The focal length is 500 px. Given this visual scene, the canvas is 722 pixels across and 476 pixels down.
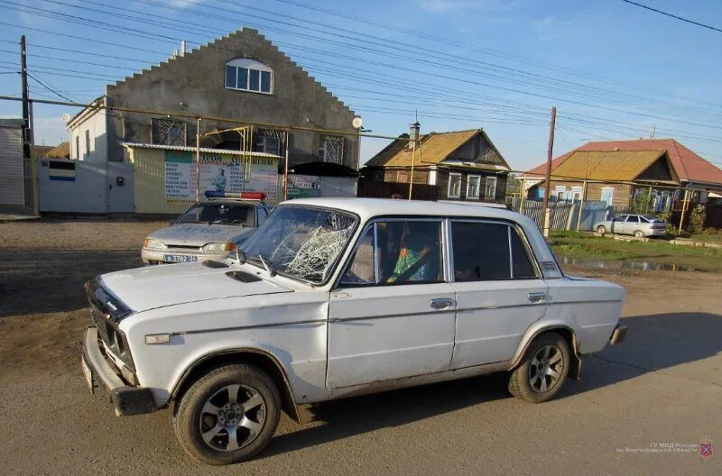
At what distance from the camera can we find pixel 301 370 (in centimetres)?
338

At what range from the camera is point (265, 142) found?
27375mm

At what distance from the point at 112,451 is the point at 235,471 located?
869 mm

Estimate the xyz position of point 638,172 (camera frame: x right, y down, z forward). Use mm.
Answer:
(19784, -4665, 36000)

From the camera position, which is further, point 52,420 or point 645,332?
point 645,332

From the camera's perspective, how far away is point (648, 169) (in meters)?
37.3

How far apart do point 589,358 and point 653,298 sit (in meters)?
5.21

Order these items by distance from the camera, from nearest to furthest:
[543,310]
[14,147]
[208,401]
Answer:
[208,401] < [543,310] < [14,147]

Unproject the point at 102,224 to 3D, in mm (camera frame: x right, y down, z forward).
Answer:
(-8945, -453, 17469)

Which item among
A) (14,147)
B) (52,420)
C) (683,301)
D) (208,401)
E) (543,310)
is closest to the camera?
(208,401)

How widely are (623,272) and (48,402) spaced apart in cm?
1416

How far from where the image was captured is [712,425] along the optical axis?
4332 mm

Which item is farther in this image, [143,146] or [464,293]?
[143,146]

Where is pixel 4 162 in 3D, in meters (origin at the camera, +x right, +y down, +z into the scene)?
(-12.48, -2.63, 17.66)

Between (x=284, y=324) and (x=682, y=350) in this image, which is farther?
(x=682, y=350)

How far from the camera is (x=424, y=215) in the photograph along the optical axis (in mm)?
4047

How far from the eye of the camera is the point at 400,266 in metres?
3.90

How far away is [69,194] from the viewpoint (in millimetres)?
19859

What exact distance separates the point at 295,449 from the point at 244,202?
6605 mm

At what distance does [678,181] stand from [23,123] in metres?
42.7

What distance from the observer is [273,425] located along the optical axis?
11.0 ft

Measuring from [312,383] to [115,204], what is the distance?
20.2m

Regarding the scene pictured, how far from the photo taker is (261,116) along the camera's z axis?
90.5ft
